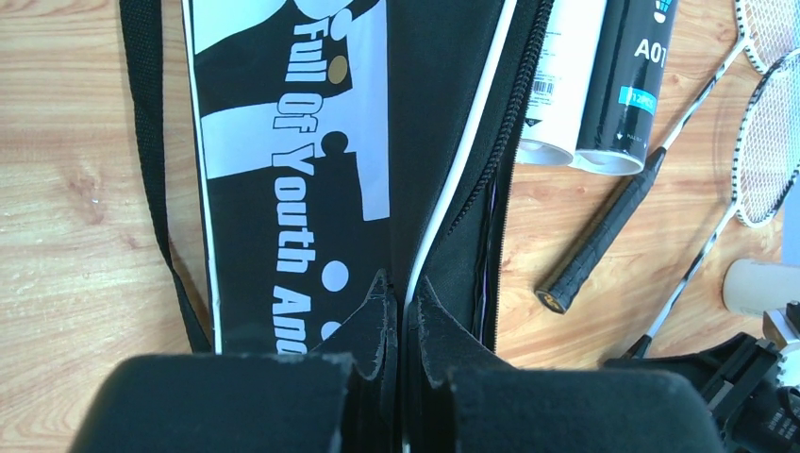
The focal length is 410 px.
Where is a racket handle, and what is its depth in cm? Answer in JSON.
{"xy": [557, 292], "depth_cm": 34.1}
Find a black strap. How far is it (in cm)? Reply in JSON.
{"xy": [140, 28], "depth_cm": 21.0}
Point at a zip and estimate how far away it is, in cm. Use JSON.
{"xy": [525, 75], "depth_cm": 11.4}
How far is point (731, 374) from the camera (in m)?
0.332
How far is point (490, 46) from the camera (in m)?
0.111
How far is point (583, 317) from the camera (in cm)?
39.1
